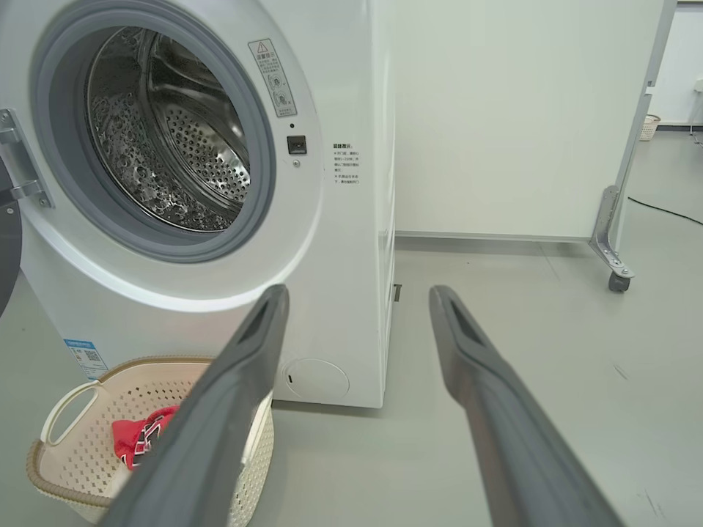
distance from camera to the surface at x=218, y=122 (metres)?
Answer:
Roughly 0.798m.
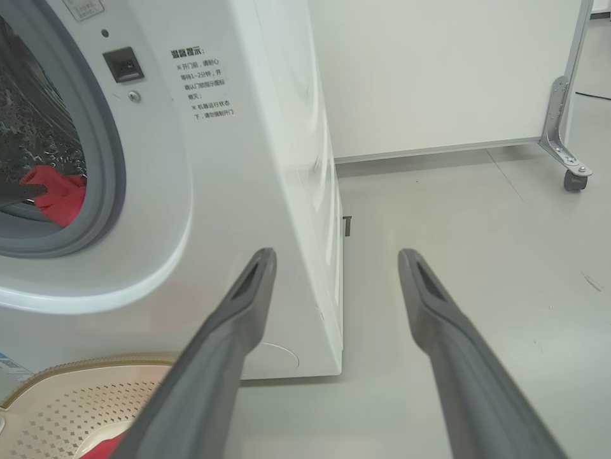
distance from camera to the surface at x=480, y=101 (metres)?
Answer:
Roughly 0.773m.
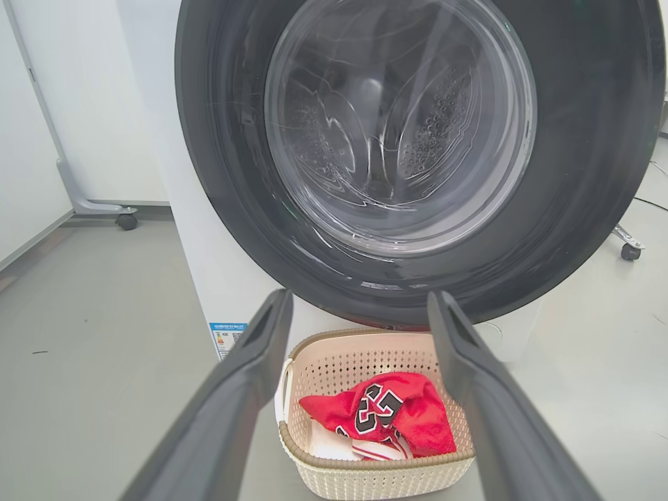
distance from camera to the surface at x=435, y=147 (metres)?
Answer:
Roughly 0.464m.
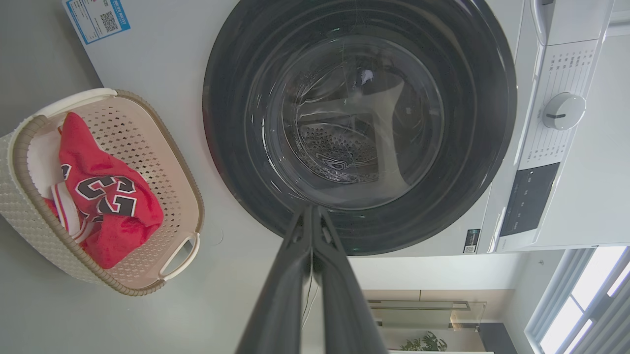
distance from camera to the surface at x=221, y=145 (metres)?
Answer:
Roughly 0.390m.
